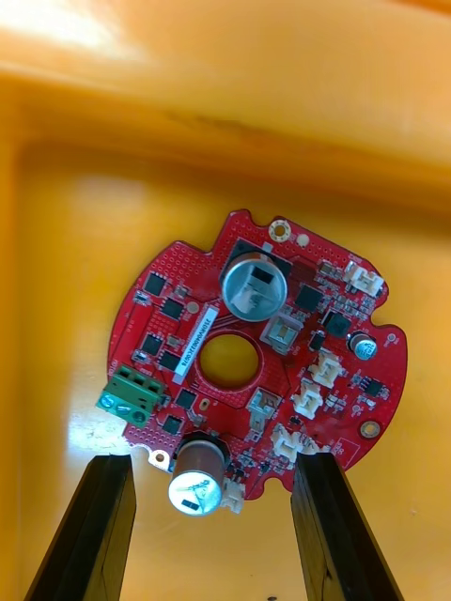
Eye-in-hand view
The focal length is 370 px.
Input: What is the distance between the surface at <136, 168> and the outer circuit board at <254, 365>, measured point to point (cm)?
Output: 6.9
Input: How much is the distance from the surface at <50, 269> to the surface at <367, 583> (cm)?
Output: 10.5
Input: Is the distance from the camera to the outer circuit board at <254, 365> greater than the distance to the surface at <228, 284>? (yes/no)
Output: Yes
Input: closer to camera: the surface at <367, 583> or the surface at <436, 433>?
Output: surface at <367, 583>
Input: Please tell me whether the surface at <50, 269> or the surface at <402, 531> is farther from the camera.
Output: surface at <402, 531>
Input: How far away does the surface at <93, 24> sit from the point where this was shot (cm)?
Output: 9.1
